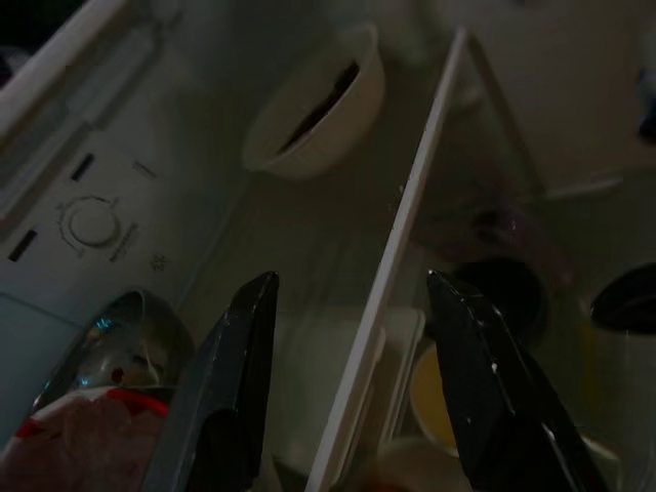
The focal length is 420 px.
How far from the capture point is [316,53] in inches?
15.09

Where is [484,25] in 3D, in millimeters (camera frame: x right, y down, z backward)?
(118, -169, -320)

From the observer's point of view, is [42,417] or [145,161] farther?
[145,161]

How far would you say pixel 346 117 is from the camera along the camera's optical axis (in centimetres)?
32.3

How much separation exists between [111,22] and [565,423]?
0.723ft

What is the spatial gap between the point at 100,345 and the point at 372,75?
12.22 inches

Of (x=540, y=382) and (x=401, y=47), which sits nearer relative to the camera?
(x=540, y=382)

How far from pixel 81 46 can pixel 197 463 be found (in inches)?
7.13

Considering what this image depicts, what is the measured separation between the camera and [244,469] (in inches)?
2.86

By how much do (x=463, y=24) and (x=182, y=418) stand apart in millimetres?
350

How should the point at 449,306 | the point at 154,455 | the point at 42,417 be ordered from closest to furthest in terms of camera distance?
the point at 154,455 < the point at 449,306 < the point at 42,417

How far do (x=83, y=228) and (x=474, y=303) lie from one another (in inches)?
16.86

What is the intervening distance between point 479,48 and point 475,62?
0.012m

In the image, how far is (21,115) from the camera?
0.513 feet

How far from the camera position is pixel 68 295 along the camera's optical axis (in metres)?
0.401

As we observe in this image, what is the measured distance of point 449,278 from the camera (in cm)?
10.2

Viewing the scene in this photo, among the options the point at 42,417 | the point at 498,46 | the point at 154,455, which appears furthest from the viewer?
the point at 498,46

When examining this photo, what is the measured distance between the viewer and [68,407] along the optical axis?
18.4cm

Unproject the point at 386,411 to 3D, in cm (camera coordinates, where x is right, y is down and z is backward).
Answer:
(4.8, 14.6, -36.1)

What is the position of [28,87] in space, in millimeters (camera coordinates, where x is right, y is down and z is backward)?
(-117, -60, -159)

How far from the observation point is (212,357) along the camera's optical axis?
0.243 ft

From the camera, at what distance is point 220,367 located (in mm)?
72

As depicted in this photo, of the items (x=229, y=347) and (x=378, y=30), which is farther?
(x=378, y=30)
